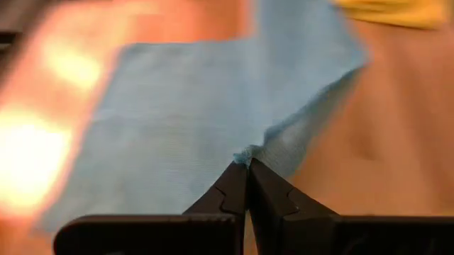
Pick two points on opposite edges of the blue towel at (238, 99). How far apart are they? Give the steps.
Physical size ≈ 39.0 cm
Opposite edges: (79, 155), (362, 57)
Apparent size = √((362 - 79)² + (155 - 57)²) = 299 px
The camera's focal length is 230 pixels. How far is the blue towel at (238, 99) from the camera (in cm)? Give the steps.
Distance from the camera = focal length · physical size / apparent size = 230 · 39.0 / 299 = 30.0 cm
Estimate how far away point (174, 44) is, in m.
0.368
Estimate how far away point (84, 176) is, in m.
0.282
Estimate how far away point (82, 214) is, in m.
0.258
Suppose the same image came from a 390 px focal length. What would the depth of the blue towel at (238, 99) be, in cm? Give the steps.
Distance from the camera = focal length · physical size / apparent size = 390 · 39.0 / 299 = 50.9 cm
